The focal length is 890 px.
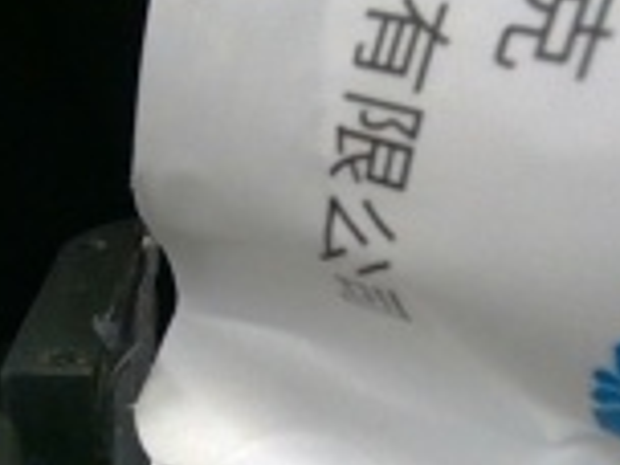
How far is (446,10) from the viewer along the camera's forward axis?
0.055m

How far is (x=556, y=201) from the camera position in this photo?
5.3 centimetres

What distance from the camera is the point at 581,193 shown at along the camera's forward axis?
5.2 cm

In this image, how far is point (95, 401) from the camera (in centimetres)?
7.5

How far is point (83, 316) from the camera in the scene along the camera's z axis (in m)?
0.083

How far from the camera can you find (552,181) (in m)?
0.053
